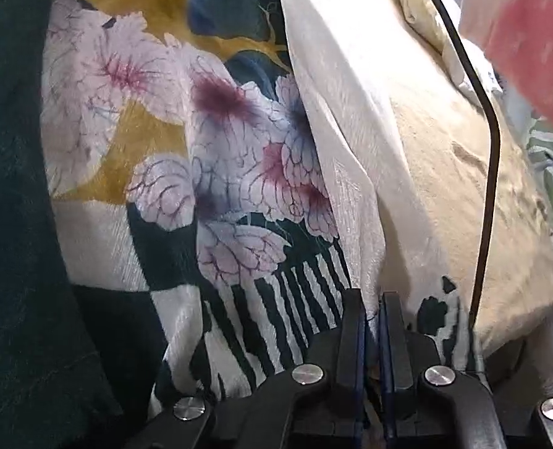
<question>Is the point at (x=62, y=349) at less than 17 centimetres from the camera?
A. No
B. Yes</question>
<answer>B</answer>
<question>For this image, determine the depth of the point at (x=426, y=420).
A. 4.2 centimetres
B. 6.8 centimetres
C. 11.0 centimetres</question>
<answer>B</answer>
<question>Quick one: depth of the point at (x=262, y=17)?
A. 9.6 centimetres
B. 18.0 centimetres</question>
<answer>B</answer>
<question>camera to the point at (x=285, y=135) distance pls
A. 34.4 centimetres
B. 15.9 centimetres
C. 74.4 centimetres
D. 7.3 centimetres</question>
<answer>B</answer>
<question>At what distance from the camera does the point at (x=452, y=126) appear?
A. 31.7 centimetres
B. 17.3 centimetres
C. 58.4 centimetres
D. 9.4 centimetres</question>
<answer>A</answer>
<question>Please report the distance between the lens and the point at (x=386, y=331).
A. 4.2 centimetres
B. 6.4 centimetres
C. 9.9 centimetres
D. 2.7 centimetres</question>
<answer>C</answer>
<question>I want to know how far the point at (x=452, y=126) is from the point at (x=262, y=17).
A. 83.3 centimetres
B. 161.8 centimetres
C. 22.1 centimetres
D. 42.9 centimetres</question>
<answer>C</answer>
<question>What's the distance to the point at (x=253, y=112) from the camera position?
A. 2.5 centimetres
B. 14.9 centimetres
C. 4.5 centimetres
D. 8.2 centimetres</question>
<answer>B</answer>
